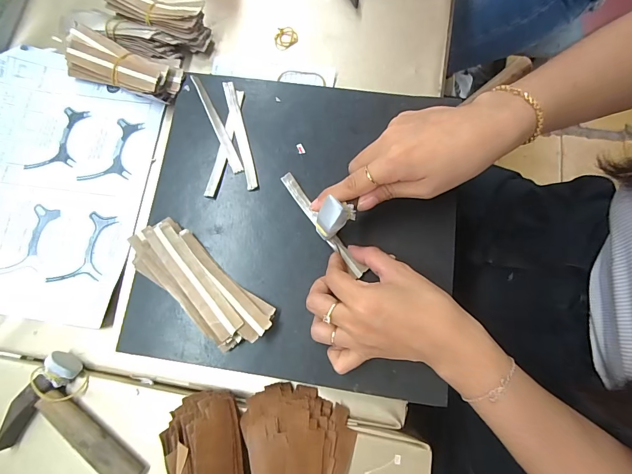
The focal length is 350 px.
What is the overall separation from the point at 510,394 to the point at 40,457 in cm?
40.9

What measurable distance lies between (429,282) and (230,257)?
18.5 cm

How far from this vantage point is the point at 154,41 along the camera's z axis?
389mm

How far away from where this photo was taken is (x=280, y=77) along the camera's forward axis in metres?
0.401

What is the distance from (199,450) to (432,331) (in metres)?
0.206

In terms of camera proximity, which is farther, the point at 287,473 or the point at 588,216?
the point at 588,216

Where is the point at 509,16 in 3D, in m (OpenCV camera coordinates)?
(0.318, -0.362, 0.570)

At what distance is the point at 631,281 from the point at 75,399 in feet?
1.532

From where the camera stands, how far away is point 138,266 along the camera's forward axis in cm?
32.1

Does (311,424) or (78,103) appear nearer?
(311,424)

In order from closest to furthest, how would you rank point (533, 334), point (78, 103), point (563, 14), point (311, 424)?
point (311, 424) → point (533, 334) → point (78, 103) → point (563, 14)

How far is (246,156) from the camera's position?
1.177 feet

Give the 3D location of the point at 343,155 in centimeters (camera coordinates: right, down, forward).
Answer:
(2.8, -8.4, 35.7)

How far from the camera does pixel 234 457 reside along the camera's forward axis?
0.289 metres

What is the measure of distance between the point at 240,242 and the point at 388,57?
0.897ft

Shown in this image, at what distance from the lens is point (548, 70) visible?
29.0 cm

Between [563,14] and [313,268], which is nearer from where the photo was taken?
[313,268]

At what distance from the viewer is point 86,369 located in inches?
13.46

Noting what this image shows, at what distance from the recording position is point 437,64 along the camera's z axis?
40.2 centimetres

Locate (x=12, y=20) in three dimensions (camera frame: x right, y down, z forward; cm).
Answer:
(-37.1, -26.5, 42.3)

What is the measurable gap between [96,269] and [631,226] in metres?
0.460

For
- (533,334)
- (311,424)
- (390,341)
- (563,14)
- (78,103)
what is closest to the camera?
(390,341)

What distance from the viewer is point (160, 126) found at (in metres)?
0.392
